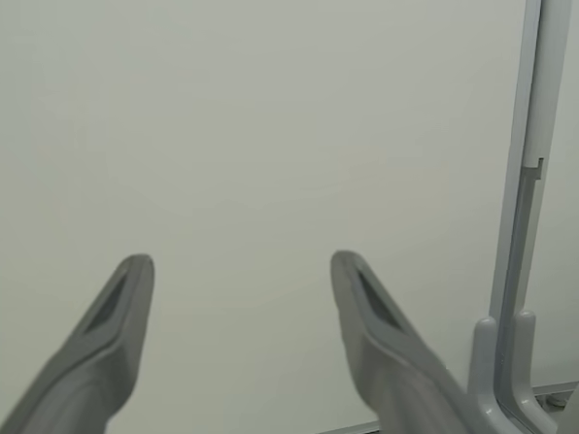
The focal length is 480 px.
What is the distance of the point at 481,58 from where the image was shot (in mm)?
689

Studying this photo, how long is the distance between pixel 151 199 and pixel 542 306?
688 mm

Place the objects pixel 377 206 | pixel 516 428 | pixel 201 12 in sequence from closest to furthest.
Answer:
1. pixel 201 12
2. pixel 377 206
3. pixel 516 428

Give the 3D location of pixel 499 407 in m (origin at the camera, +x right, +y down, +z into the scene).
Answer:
(0.378, 0.343, 0.865)

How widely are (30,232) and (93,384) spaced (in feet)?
1.854

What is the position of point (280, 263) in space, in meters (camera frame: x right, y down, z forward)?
(-0.013, 0.066, 0.673)

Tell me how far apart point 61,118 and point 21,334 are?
0.284 metres

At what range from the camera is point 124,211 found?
0.590 meters

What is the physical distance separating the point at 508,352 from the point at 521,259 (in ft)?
0.570

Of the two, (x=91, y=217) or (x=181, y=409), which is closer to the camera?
(x=91, y=217)

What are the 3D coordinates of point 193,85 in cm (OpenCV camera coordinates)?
(-11.8, -16.2, 58.0)

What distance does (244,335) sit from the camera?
2.241 feet

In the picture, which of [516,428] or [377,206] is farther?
[516,428]

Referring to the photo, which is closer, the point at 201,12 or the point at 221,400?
the point at 201,12

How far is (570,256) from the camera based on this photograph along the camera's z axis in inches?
32.85

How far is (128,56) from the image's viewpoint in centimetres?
55.0

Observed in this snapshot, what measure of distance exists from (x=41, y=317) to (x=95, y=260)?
0.104m

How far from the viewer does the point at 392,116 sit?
67.1cm

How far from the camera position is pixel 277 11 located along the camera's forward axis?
1.933ft

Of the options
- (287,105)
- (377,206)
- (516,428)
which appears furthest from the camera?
(516,428)

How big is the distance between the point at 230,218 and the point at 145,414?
0.313 m

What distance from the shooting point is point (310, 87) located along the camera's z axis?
0.625 m

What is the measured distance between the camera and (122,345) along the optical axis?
0.080m
